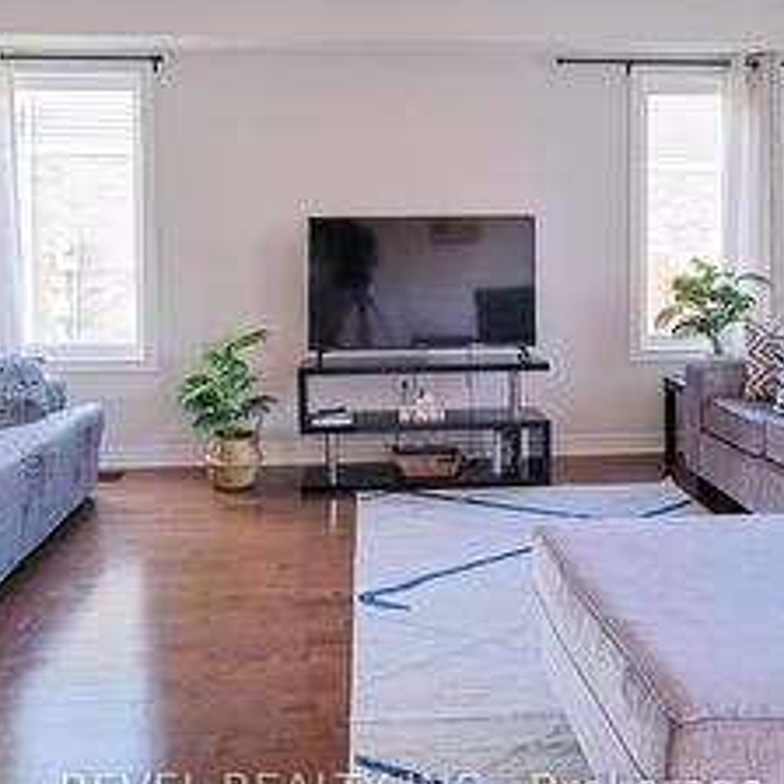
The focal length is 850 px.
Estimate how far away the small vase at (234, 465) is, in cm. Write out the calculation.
Opposite edges: (234, 432), (234, 492)
Actual size ≈ 30.8 cm
Apparent size = 492 − 432 = 60 px
Depth = focal length × actual size / apparent size = 850 × 30.8 / 60 = 436.3 cm
